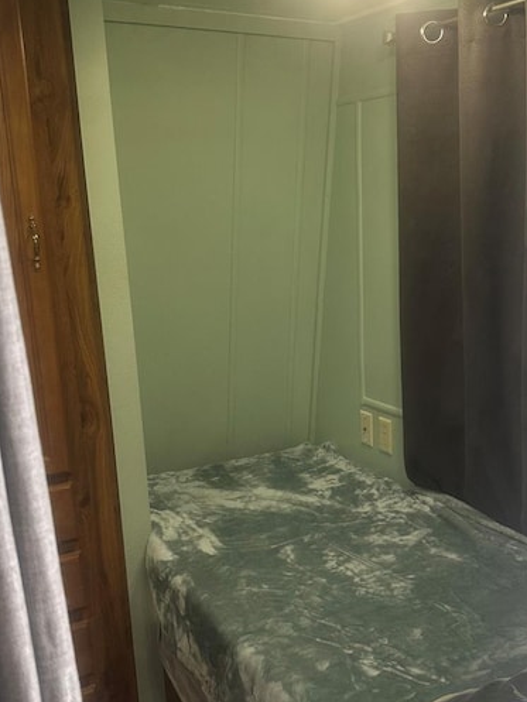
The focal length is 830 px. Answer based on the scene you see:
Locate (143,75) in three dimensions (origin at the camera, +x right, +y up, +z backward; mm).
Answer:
(-354, 820, -2562)

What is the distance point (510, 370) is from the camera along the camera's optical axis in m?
2.13

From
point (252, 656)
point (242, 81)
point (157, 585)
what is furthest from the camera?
point (242, 81)

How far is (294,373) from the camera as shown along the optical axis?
303 centimetres

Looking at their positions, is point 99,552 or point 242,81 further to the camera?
point 242,81

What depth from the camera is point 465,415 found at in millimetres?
2289

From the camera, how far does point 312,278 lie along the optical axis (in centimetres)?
298

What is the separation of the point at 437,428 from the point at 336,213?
2.94 feet

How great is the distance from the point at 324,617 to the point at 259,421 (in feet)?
3.79

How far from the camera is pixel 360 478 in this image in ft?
8.97

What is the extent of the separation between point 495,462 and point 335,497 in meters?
0.60

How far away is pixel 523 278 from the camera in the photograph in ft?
6.73

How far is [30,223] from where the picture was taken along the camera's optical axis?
2.09 metres

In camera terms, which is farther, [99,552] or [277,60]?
[277,60]

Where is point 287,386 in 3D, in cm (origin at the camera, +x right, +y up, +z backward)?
(9, -13, -303)

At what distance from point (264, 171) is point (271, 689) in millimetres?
1717

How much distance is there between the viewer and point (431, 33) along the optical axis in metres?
2.25

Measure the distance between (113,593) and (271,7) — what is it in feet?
5.83

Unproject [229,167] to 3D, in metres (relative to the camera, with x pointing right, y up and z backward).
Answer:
(-0.11, 0.59, -2.75)

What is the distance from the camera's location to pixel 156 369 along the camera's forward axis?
108 inches

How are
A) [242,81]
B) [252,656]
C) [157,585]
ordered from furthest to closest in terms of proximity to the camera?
[242,81] > [157,585] > [252,656]

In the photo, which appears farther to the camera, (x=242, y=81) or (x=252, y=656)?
(x=242, y=81)

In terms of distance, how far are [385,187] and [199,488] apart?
44.8 inches
